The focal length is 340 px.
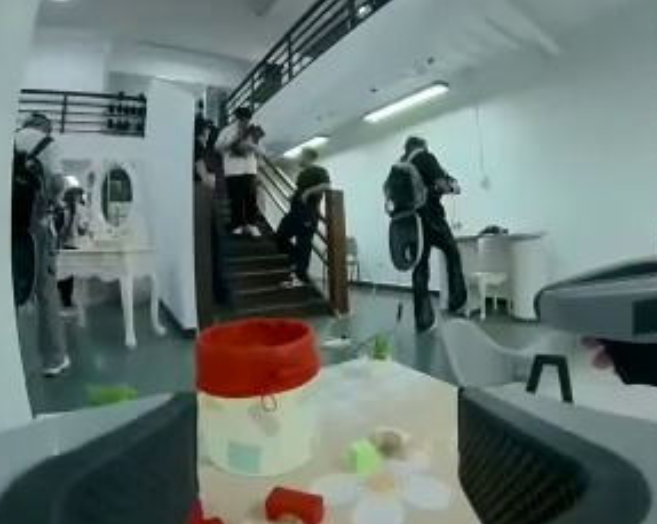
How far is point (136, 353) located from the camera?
2363 millimetres

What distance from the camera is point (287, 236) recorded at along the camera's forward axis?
12.041 feet

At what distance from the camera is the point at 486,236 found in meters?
3.011

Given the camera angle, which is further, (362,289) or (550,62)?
(362,289)

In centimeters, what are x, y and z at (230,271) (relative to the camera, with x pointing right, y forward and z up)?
(-100.2, 345.7, -10.1)

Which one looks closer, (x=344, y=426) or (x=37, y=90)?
(x=344, y=426)

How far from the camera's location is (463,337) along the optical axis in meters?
1.108

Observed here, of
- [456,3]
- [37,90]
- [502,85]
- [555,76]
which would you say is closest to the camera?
[456,3]

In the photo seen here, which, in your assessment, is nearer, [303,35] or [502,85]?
[502,85]

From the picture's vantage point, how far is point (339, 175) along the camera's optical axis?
202.41 inches

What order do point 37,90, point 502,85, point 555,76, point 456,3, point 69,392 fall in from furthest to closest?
1. point 37,90
2. point 502,85
3. point 555,76
4. point 456,3
5. point 69,392

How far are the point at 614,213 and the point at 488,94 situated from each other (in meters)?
1.708

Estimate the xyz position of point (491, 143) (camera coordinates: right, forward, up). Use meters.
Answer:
(1.669, 3.211, 1.195)

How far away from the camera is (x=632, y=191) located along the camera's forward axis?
87.71 inches

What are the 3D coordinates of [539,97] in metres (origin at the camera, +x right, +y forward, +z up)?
(1.990, 2.730, 1.511)

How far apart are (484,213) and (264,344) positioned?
3329mm

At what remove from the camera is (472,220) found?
3.497m

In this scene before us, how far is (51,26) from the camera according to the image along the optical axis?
440.1cm

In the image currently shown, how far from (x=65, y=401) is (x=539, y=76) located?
14.433 feet

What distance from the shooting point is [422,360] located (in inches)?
87.73

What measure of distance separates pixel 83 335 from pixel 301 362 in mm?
3155

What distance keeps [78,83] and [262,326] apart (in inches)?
281.48

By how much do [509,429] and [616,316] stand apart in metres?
0.148
